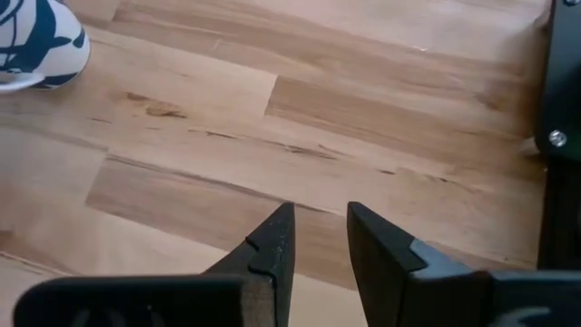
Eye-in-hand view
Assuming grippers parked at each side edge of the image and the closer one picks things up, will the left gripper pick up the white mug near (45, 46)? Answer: yes
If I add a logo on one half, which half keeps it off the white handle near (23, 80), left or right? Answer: right
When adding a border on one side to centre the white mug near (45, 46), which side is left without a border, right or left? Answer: right
